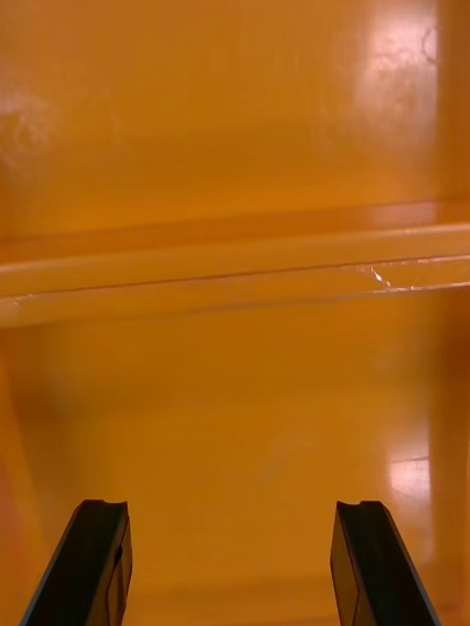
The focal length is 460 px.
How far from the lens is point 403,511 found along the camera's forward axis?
33.1 cm

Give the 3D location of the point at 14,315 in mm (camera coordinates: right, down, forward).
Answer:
(-103, 1, 214)

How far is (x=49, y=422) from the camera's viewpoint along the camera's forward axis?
0.301m

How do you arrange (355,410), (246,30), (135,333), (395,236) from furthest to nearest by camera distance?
(355,410)
(135,333)
(246,30)
(395,236)

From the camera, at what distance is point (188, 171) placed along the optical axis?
0.259m

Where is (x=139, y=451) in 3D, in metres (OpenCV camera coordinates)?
(-0.063, 0.092, 0.309)

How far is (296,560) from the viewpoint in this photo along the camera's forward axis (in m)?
0.339

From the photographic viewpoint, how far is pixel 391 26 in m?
0.240

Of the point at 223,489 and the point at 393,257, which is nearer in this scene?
the point at 393,257

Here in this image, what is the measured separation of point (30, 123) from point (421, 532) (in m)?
0.373

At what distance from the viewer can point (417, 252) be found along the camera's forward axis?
0.702ft

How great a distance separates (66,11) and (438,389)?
0.315 m

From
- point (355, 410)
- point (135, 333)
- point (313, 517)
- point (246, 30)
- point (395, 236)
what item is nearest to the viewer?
point (395, 236)

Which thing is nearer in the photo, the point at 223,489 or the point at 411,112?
the point at 411,112

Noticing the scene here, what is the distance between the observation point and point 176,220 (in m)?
0.266

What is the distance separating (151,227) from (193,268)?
6.7 centimetres

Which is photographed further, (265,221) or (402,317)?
(402,317)

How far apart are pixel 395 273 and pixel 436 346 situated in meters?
0.103

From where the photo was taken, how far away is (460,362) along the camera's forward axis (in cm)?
29.9

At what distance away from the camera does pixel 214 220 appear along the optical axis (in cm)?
26.6

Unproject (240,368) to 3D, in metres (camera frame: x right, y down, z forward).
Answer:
(0.004, 0.035, 0.295)

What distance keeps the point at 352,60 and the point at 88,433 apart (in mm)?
277

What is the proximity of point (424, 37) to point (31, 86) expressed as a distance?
0.217m
